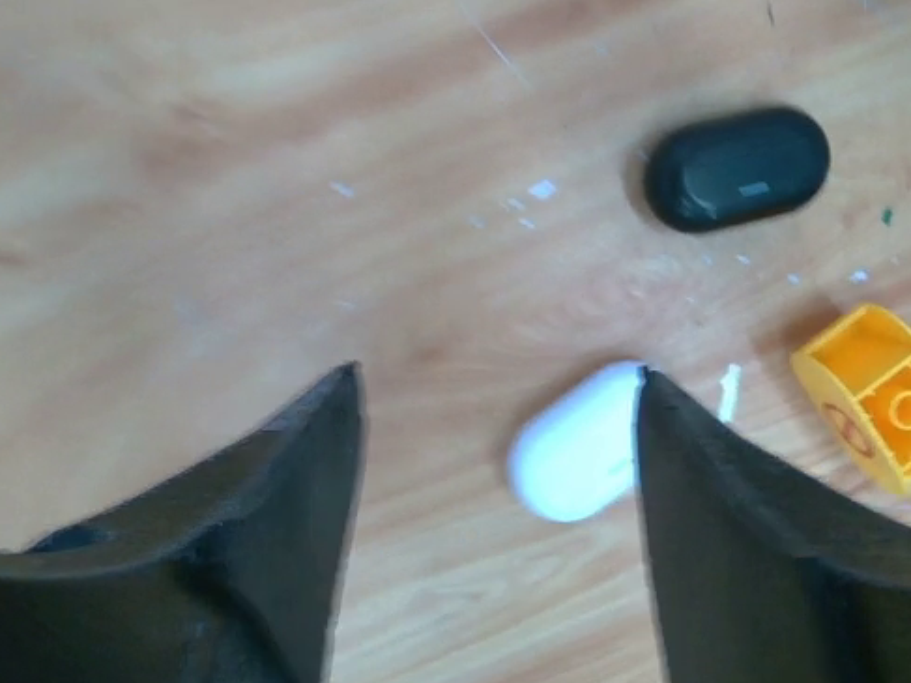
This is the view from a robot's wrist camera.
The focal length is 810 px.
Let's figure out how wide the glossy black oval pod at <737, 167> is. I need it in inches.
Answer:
roughly 1.4 inches
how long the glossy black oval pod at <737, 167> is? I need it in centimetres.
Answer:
roughly 6.4 centimetres
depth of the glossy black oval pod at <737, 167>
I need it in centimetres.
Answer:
roughly 27.1 centimetres
